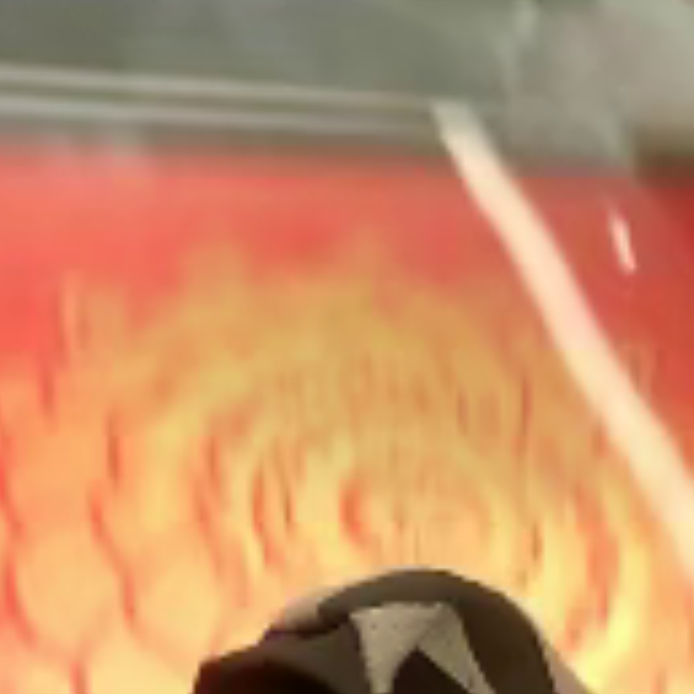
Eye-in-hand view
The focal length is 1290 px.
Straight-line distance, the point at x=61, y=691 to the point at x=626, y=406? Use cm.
It comes to 37.9 centimeters.

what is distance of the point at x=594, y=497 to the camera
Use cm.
It's 71.9 centimeters away.

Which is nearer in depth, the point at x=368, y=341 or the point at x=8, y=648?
the point at x=8, y=648

